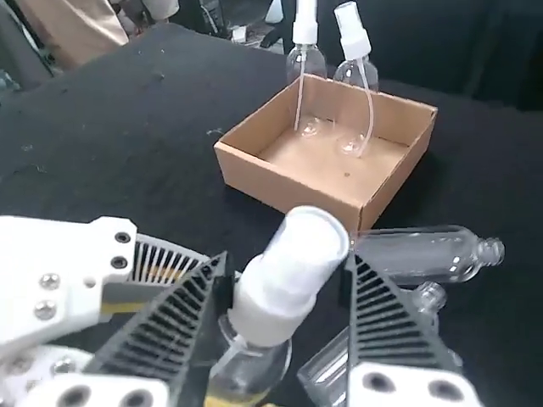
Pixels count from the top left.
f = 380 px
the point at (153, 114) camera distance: 0.46 m
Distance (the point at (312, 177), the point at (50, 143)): 0.30 m
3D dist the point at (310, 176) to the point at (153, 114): 0.22 m
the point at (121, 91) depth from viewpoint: 0.50 m
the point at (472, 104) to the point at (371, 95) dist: 0.13 m
